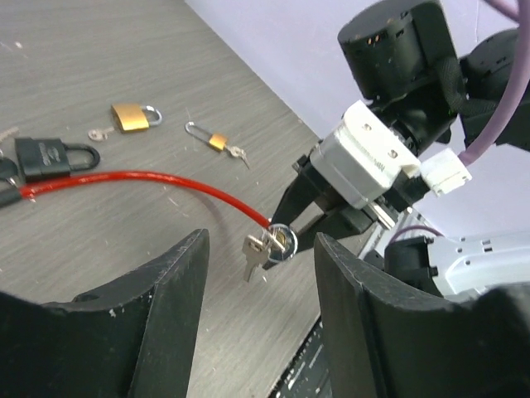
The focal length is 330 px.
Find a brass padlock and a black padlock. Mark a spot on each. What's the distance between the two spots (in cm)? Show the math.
Brass padlock: pixel (129, 115), depth ≈ 48.3 cm
Black padlock: pixel (43, 159), depth ≈ 38.2 cm
Offset in the image plane ≈ 9.9 cm
Depth offset = 48.3 − 38.2 = 10.1 cm
Straight-line distance = √(offset in the image plane² + depth offset²) = √(9.9² + 10.1²) = 14.1 cm
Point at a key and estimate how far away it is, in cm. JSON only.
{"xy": [254, 248], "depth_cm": 20.8}
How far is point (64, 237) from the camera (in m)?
0.372
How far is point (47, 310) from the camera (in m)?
0.043
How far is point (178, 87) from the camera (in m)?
0.590
